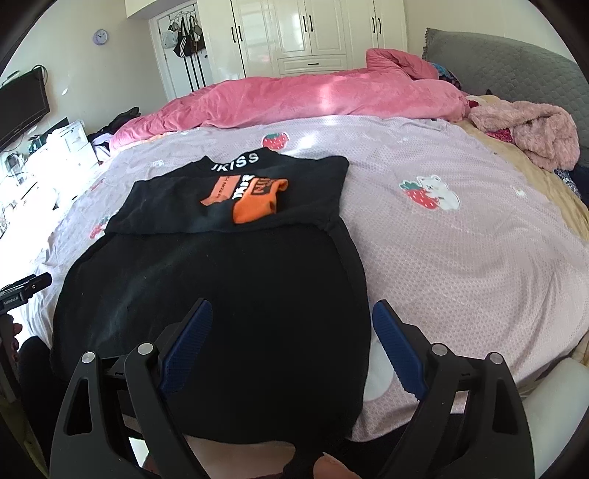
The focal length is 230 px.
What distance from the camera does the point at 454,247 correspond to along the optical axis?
0.205 metres

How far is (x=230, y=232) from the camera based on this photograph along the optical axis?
0.857 feet

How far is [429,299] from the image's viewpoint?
0.164 metres

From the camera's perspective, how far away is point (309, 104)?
1.606ft

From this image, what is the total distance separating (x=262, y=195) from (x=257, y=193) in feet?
0.037

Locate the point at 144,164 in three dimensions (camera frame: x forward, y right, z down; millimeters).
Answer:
(500, -410, -217)

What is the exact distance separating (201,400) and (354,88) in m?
0.656

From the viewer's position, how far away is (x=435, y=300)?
16.2cm

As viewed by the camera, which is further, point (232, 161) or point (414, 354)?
point (232, 161)

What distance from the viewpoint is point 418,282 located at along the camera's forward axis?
175 mm

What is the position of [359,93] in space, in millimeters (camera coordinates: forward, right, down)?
(469, 171, -381)

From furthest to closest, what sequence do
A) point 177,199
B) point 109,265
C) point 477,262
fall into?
point 177,199 → point 109,265 → point 477,262

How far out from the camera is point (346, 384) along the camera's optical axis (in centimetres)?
13.4

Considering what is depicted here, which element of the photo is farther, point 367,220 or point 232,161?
point 232,161

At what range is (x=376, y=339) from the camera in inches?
6.11

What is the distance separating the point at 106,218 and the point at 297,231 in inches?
16.61

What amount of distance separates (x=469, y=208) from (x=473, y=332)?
0.643 feet
